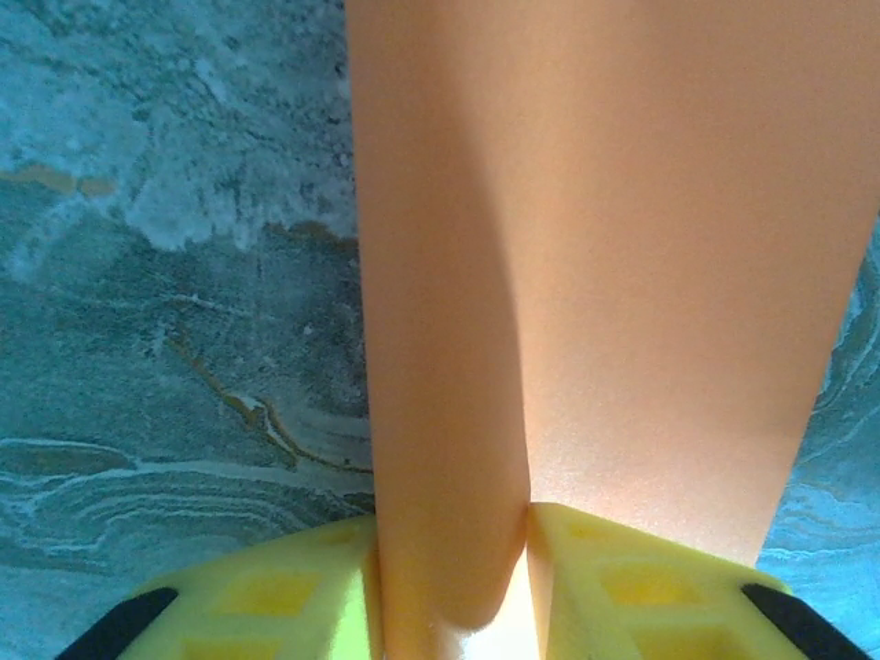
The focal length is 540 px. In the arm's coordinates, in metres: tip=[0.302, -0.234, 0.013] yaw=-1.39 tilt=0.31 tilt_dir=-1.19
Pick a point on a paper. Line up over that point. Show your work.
Paper: pixel (620, 248)
Going straight down, the gripper lands at: (454, 533)
Error right in the picture ~ 0.024 m
Error up in the picture ~ 0.049 m
Picture right, in the arm's axes = (cos(yaw), sin(yaw)) = (cos(-1.39), sin(-1.39)) = (0.180, -0.984)
Picture up, in the arm's axes = (-sin(yaw), cos(yaw)) = (0.984, 0.180)
Move = error right * picture right + error up * picture up = 0.024 * (0.180, -0.984) + 0.049 * (0.984, 0.180) = (0.053, -0.015) m
Goal = tip + move = (0.302, -0.234) + (0.053, -0.015) = (0.355, -0.249) m
Length of the move = sqrt(0.053**2 + (-0.015)**2) = 0.055 m
Already lined up (within 0.02 m)? 0.055 >= 0.02, so no
